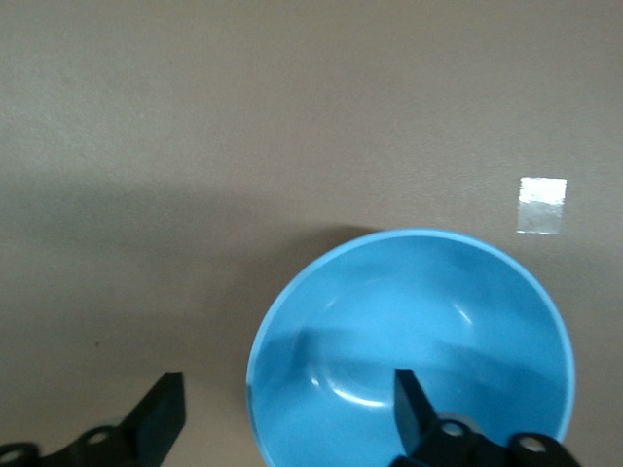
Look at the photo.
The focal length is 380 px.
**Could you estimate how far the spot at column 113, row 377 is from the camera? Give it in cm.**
Close to 20.8 cm.

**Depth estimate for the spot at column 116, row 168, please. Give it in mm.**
About 196 mm.

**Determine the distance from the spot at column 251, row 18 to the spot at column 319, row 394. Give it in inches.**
My estimate is 7.6 in.

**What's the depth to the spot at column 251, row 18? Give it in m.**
Around 0.189 m.

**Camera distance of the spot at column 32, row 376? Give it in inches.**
Roughly 8.1 in.

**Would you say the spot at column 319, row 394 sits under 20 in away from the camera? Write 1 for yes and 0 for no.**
1

